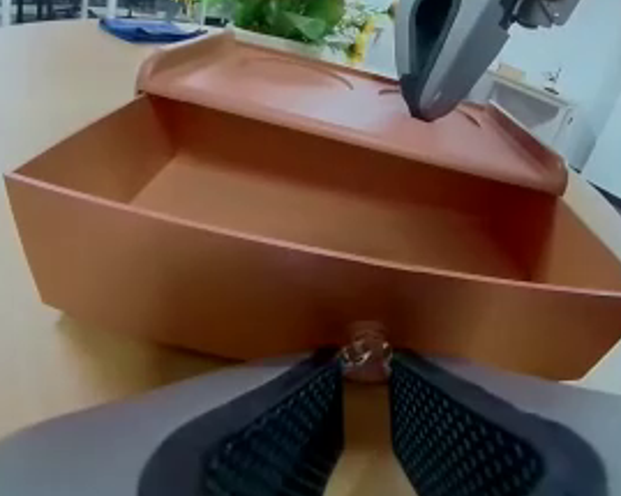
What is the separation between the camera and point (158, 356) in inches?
5.12

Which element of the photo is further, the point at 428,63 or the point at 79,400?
the point at 428,63

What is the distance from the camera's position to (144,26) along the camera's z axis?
0.497 meters

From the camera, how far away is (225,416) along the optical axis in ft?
0.261

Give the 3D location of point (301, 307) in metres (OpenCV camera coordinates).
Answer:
(-0.003, 0.020, 0.122)

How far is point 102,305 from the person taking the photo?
13.4 centimetres

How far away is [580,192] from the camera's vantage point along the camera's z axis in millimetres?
356

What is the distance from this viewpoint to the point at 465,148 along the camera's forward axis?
0.166m

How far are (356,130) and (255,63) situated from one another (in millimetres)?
106

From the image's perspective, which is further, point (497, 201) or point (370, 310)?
point (497, 201)

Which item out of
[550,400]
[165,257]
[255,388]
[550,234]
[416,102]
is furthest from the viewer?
[416,102]

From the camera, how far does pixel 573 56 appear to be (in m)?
2.192

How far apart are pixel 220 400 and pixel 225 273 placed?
1.67 inches

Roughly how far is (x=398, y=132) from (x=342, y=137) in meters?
0.033

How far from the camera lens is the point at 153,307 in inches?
5.13

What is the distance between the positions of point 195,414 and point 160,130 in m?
0.151

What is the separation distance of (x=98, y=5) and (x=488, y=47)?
4410 millimetres

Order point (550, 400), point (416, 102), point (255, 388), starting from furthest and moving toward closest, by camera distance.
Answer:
point (416, 102)
point (255, 388)
point (550, 400)

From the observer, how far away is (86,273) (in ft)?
0.414

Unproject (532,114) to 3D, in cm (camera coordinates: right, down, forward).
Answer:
(197.4, -114.4, 255.2)

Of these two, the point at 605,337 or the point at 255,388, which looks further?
the point at 605,337

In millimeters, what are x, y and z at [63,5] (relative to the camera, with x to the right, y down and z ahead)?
(-2967, -2530, 3046)

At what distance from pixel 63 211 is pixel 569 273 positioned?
214 millimetres
